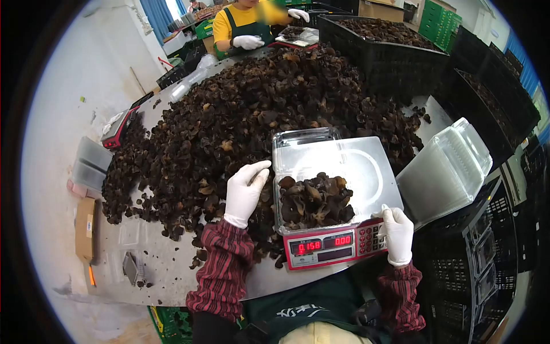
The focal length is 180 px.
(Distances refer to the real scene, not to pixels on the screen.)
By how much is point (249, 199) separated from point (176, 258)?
411mm

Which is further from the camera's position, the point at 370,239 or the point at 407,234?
the point at 370,239

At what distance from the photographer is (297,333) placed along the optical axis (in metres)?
0.207

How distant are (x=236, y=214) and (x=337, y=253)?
25.8 centimetres

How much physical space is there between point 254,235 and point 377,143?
424 mm

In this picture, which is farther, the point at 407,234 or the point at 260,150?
the point at 260,150

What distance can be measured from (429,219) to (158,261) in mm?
877

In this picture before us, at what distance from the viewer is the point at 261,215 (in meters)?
0.468

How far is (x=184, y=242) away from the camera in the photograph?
47.7 centimetres

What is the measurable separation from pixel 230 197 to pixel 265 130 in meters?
0.284

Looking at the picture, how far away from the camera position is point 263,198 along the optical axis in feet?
1.586

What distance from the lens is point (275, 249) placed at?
17.24 inches

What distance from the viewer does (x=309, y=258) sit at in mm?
394

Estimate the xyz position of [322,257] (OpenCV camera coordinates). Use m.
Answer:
(0.077, 0.185, 0.396)

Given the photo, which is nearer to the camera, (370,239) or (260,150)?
(370,239)

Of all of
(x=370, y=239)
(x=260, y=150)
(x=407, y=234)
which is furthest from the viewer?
(x=260, y=150)

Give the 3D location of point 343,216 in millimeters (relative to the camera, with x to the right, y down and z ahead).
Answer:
(111, 75, 354)

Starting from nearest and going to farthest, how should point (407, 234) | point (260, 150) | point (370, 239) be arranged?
point (407, 234) → point (370, 239) → point (260, 150)

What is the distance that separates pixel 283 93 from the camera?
1.651 feet

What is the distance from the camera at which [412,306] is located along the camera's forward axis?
0.228 m

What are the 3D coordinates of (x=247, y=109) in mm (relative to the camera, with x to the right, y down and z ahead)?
(-143, -236, 532)

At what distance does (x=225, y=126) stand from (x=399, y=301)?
2.259 feet

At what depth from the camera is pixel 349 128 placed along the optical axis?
521mm
